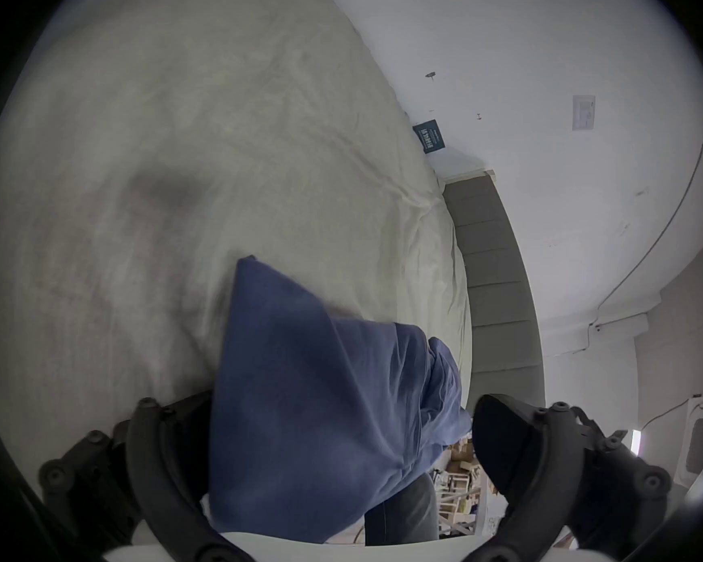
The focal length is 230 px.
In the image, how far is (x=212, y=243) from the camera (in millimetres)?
85

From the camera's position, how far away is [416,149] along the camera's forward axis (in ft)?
2.135

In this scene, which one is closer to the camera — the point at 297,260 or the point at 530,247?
the point at 297,260

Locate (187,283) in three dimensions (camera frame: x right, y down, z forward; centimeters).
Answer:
(-6.2, 0.1, 7.4)

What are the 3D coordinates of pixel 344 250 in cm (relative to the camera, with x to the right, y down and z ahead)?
(-0.6, -2.4, 17.9)

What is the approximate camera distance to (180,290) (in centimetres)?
7.1

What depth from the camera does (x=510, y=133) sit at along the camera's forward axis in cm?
81.8

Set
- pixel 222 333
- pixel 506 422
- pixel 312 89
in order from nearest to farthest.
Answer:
pixel 506 422, pixel 222 333, pixel 312 89

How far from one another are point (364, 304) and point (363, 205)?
0.099 metres

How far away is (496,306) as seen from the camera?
0.726m

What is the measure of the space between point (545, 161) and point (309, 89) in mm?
1452

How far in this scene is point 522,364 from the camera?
0.596 m

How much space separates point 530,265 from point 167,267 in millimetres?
2537

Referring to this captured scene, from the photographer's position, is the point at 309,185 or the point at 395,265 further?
the point at 395,265

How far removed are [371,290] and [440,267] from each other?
0.386m

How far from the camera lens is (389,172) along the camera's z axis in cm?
31.0

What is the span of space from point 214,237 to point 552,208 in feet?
6.248

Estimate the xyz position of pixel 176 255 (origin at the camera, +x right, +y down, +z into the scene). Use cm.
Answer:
(-6.6, -1.0, 7.0)

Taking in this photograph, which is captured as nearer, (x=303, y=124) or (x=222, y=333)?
(x=222, y=333)

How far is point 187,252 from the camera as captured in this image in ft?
0.245

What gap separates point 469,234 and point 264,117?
982 mm

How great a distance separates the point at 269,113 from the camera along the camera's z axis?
116mm

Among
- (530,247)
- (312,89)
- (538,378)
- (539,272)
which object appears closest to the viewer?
(312,89)
